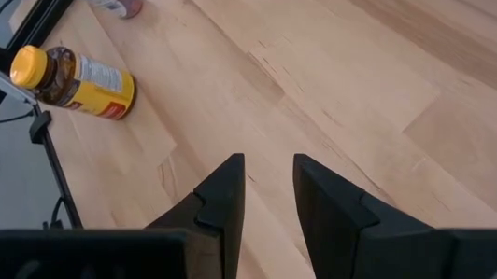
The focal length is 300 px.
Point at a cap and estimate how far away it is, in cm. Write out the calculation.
Position in the image: (28, 65)
Edge pixels: (19, 85), (38, 48)
Size in the image = √((38 − 19)² + (85 − 48)²) = 42 px
Physical size ≈ 4.5 cm
Distance from the camera = focal length × physical size / size in the image = 300 × 4.5 / 42 = 32.1 cm
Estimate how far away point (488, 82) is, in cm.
23.5
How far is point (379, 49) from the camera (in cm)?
28.1
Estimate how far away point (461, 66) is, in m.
0.246
